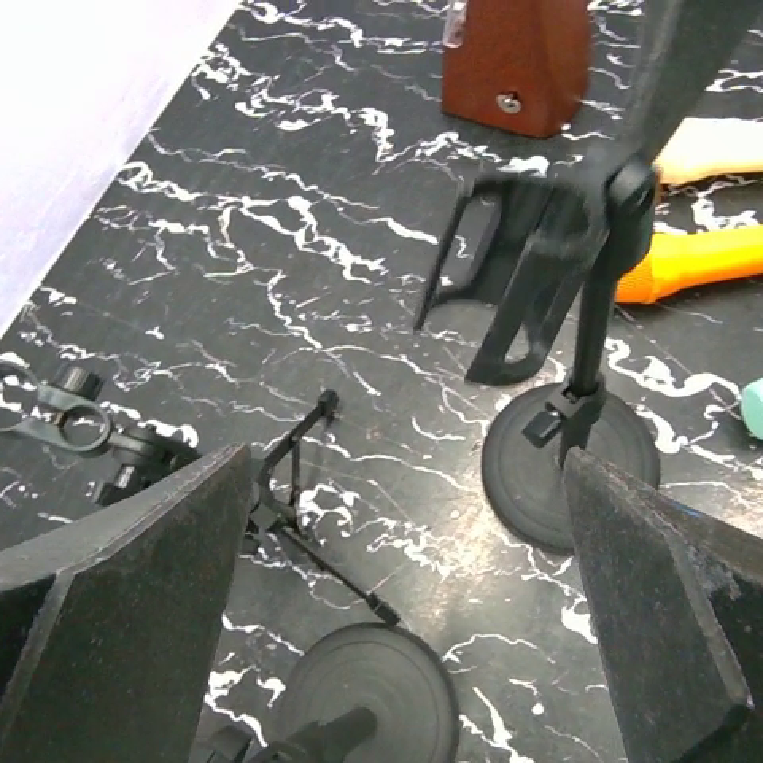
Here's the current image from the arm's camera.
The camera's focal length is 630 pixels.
Sideways distance, fingertips to the round-based stand at (371, 666)? -> 0.024 metres left.
How far in front of the end effector tip, along its axis, is the round-based stand at (371, 666)? -> 0.029 metres.
